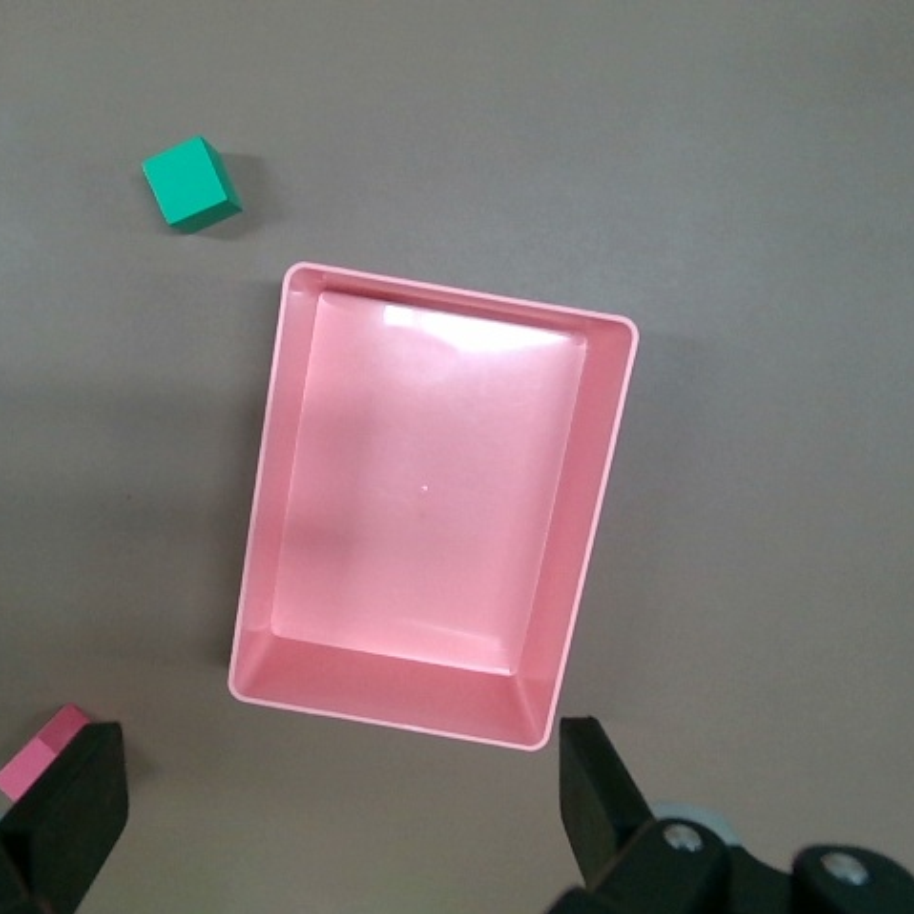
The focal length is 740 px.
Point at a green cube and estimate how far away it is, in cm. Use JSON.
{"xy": [189, 182], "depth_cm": 53.9}
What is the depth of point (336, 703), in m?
0.560
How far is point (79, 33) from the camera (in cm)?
57.2
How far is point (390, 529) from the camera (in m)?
0.625
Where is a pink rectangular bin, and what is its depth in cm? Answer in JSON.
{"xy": [439, 420], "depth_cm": 60.8}
